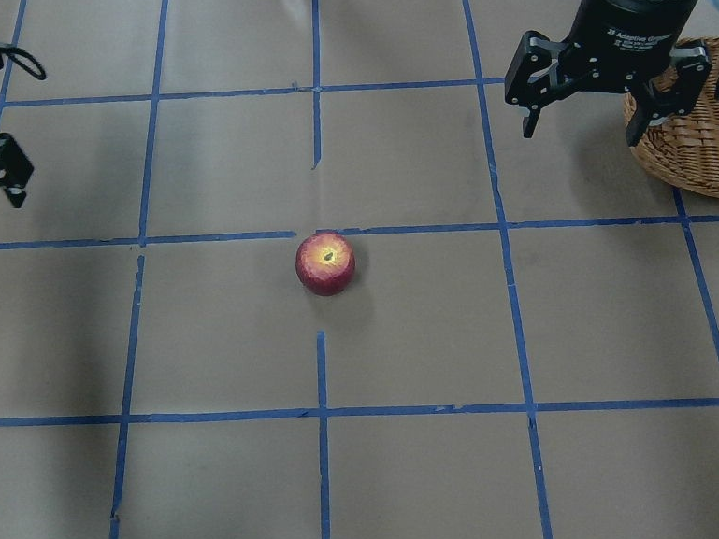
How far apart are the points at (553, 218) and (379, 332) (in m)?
0.28
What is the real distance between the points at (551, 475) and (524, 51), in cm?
48.1
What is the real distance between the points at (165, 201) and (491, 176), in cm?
45.5
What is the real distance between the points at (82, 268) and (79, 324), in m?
0.08
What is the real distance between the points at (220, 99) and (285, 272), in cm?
30.1
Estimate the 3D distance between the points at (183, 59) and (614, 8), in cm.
70.6
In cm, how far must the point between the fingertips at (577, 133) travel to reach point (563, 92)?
7.5
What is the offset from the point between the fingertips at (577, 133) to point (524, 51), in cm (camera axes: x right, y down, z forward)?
-7.2, -5.5, -6.8
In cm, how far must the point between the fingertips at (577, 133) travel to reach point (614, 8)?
16.3
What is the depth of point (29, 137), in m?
0.98
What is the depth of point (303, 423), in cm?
77.8
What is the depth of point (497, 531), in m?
0.72
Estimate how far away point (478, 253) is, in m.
0.86
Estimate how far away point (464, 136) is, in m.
0.94
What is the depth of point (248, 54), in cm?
101.6
